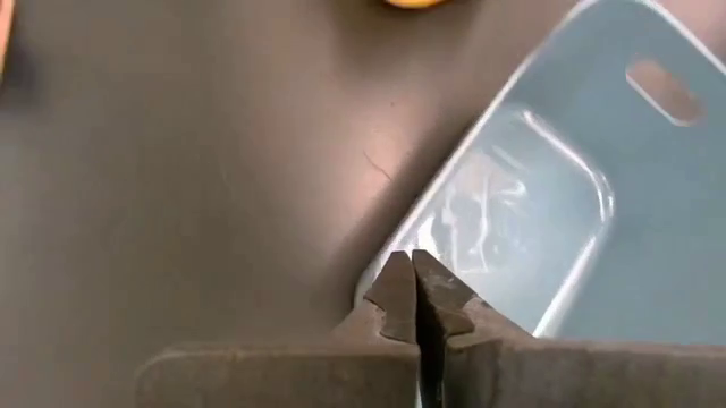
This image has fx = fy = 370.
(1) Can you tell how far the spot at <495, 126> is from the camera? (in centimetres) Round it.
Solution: 31 cm
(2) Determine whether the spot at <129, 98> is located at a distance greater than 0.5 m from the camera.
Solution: no
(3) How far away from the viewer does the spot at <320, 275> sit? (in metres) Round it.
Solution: 0.26 m
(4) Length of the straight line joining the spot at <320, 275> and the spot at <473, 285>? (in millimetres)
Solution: 119 mm
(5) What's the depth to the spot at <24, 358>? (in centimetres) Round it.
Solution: 22 cm
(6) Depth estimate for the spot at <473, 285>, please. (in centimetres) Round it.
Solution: 29 cm
